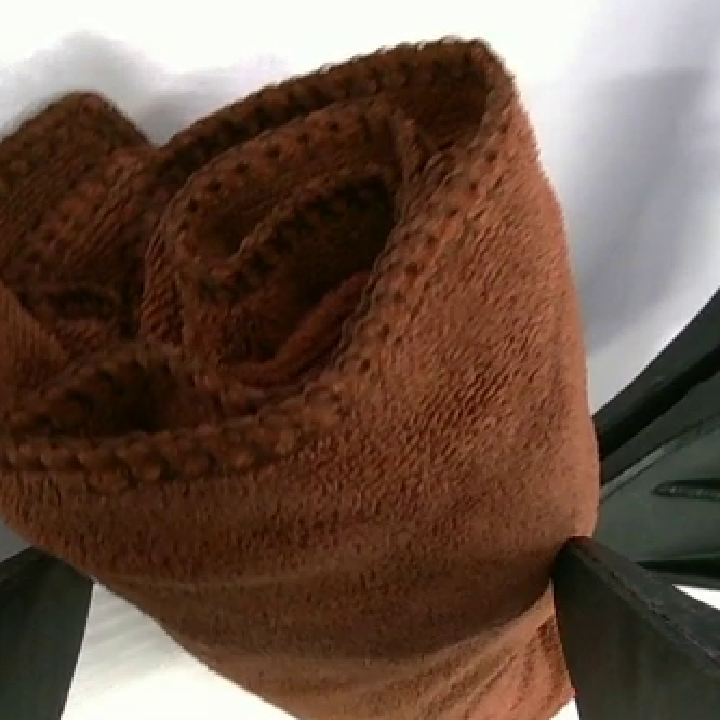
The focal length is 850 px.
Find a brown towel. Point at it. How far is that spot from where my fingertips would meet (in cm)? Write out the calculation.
Where the fingertips would meet: pixel (318, 550), depth ≈ 14.9 cm
Brown towel: pixel (189, 396), depth ≈ 9.5 cm
Ahead = object depth - fingertip depth = 9.5 - 14.9 = -5.4 cm
Right of the fingertips ≈ -1.2 cm
Down from the fingertips ≈ -2.3 cm
Straight-line distance = √(ahead² + right² + down²) = √((-5.4)² + (-1.2)² + (-2.3)²) = 6.0 cm
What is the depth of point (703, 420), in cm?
17.7
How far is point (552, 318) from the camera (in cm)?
10.9
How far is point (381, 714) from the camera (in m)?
0.144
